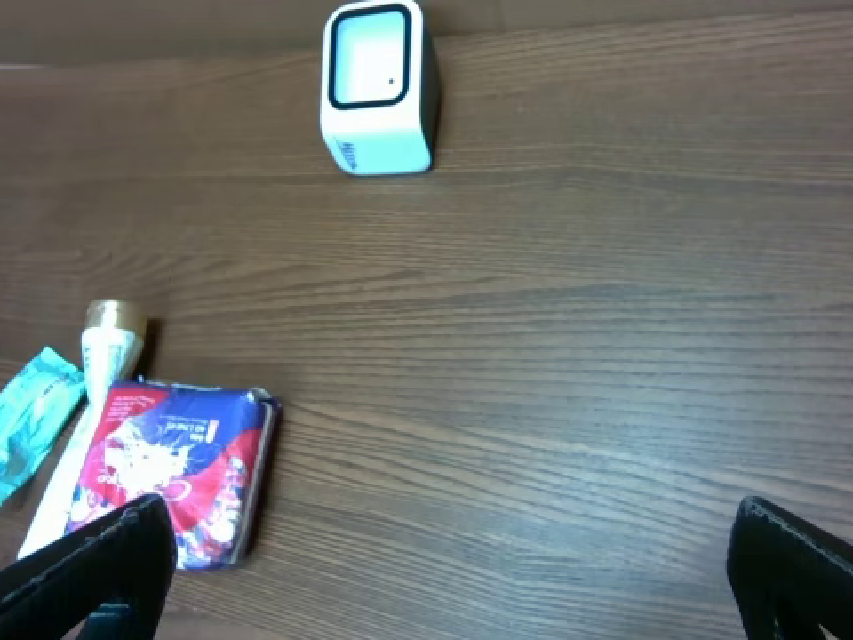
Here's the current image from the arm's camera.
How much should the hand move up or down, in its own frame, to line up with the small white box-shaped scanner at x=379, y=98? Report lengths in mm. Up 39 millimeters.
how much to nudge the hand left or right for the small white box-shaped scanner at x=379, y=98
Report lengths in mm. Left 59 millimeters.
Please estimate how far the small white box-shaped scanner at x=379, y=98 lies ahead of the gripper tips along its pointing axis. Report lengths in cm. 42.5 centimeters.
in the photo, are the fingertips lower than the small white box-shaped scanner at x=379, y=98 Yes.
